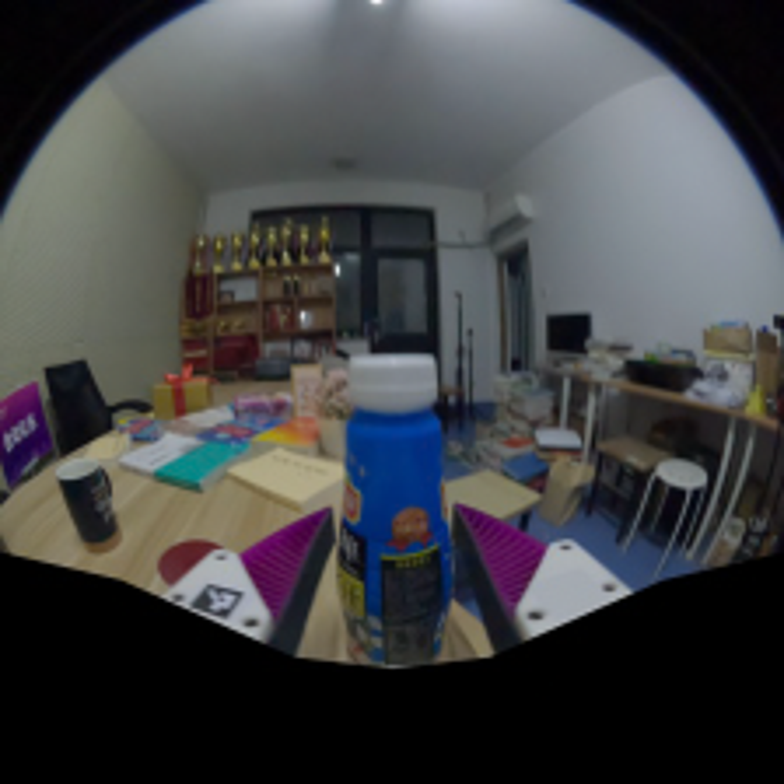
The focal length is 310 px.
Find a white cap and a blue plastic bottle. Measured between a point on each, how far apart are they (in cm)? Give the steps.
White cap: at (379, 383), depth ≈ 10.6 cm
Blue plastic bottle: at (397, 544), depth ≈ 10.2 cm
Difference in the image plane ≈ 5.9 cm
Depth difference = 10.6 - 10.2 = 0.4 cm
Total distance = sqrt(difference in the image plane^2 + depth difference^2) = sqrt(5.9^2 + 0.4^2) = 5.9 cm
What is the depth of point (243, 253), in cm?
297.4
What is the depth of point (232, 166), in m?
2.301
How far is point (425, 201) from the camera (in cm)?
338.7
